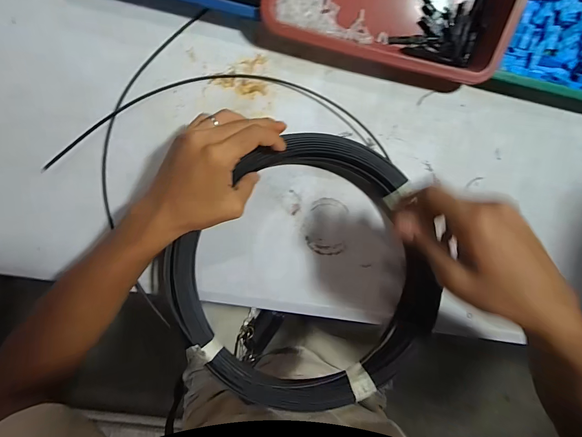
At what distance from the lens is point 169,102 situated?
0.360 meters

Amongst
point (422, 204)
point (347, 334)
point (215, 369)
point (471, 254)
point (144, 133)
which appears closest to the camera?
point (471, 254)

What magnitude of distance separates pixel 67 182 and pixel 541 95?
1.861 feet

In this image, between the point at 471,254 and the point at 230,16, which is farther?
the point at 230,16

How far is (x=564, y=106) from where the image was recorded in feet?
1.361

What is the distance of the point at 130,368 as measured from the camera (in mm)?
966

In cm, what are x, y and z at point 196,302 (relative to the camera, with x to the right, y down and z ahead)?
(-9.6, 8.5, 32.5)

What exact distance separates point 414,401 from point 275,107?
3.844 ft

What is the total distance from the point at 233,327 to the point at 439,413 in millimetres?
914

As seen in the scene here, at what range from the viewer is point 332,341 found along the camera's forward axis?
533mm

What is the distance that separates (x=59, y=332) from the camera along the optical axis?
0.302 metres

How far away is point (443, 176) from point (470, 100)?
9.9 centimetres

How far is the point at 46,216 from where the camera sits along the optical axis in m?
0.336

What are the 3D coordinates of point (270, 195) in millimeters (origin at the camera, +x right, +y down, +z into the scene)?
(-24, -26, 364)

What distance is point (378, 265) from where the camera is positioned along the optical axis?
372 mm

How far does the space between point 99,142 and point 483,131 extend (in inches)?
17.63

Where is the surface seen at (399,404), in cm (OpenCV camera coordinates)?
(38.9, 67.1, 115.9)

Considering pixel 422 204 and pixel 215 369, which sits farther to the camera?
pixel 215 369

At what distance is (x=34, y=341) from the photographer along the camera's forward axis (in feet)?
0.973

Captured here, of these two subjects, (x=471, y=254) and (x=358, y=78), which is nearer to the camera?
(x=471, y=254)

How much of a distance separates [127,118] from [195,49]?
10.9cm

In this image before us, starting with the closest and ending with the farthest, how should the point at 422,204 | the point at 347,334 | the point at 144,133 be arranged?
1. the point at 422,204
2. the point at 144,133
3. the point at 347,334

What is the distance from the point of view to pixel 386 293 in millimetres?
373
